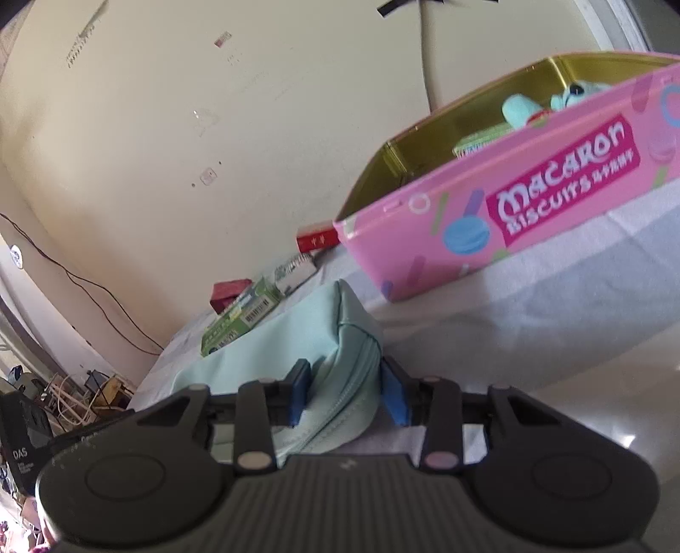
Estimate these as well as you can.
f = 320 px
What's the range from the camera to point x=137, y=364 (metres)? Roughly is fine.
0.76
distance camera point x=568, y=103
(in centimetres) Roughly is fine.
13
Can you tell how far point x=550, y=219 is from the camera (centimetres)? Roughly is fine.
16
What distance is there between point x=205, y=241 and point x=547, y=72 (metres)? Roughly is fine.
0.68
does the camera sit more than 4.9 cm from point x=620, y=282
Yes.
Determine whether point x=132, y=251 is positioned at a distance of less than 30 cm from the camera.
No.
